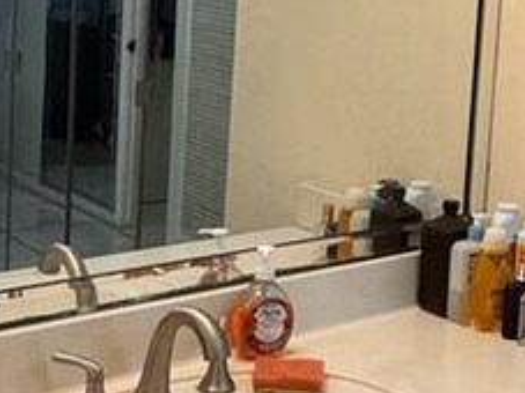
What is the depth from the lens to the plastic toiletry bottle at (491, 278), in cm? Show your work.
Opposite edges: (499, 226), (483, 333)
Actual size across the view ~ 18.0 cm
Size in pixels = sqrt((499 - 483)**2 + (333 - 226)**2) = 108 px
Focal length ~ 1060 px
Distance = focal length * actual size / size in pixels = 1060 * 18.0 / 108 = 176.7 cm
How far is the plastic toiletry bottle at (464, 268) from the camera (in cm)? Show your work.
Opposite edges: (470, 223), (454, 323)
Actual size across the view ~ 17.2 cm
Size in pixels = sqrt((470 - 454)**2 + (323 - 223)**2) = 101 px
Distance = focal length * actual size / size in pixels = 1060 * 17.2 / 101 = 180.5 cm
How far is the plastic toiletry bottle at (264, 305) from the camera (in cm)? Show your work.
Opposite edges: (260, 247), (286, 350)
Actual size across the view ~ 15.9 cm
Size in pixels = sqrt((286 - 260)**2 + (350 - 247)**2) = 106 px
Distance = focal length * actual size / size in pixels = 1060 * 15.9 / 106 = 159.0 cm
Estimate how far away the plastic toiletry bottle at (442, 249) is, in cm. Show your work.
Opposite edges: (453, 200), (423, 312)
Actual size across the view ~ 20.1 cm
Size in pixels = sqrt((453 - 423)**2 + (312 - 200)**2) = 116 px
Distance = focal length * actual size / size in pixels = 1060 * 20.1 / 116 = 183.7 cm
